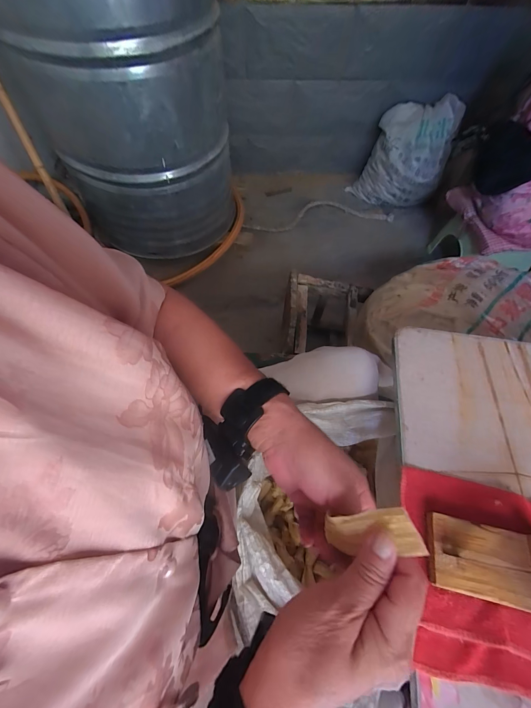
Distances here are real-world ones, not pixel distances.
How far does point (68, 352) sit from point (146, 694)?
7.39 inches

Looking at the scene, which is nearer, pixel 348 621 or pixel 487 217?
pixel 348 621

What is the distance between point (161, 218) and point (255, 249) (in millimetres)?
377

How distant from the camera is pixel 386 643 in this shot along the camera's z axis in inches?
6.38

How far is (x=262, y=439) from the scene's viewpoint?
10.36 inches

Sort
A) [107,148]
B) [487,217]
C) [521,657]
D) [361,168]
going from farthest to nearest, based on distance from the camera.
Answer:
[361,168], [487,217], [107,148], [521,657]

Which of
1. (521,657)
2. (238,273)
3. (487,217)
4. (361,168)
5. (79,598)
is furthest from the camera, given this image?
(361,168)

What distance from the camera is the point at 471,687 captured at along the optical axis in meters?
0.241

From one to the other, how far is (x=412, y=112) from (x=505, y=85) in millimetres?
312

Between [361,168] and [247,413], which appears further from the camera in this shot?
[361,168]

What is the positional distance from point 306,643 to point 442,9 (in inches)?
65.61

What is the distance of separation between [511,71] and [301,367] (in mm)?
1444

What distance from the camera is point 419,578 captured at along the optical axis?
0.587 feet

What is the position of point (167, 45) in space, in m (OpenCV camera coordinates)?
(-0.212, -0.669, 0.635)

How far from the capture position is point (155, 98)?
2.239ft

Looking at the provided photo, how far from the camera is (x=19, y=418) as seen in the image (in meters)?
0.123

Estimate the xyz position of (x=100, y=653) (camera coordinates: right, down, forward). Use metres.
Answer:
(-0.081, 0.146, 0.144)

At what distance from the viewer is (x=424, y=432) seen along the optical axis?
35.1 cm

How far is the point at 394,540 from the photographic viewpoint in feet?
0.628

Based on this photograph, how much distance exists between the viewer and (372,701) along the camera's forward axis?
296 mm

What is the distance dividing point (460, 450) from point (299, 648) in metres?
0.272

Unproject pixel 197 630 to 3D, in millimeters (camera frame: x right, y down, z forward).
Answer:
(-48, 197, 209)

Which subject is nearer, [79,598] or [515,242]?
[79,598]
